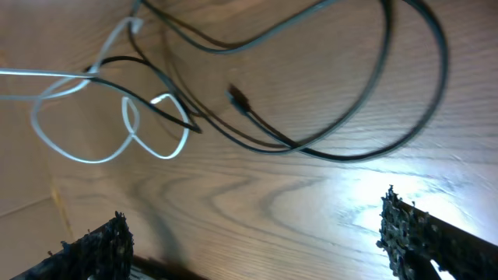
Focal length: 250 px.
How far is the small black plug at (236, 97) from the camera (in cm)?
29.2
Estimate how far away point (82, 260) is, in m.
0.069
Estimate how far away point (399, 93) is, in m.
0.193
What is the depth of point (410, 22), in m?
0.177
